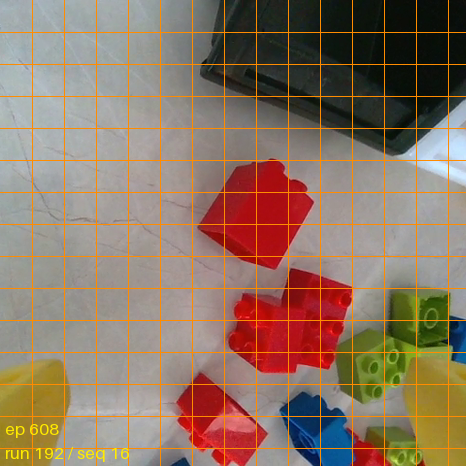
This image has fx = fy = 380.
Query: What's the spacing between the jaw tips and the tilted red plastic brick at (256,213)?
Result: approximately 3.4 in
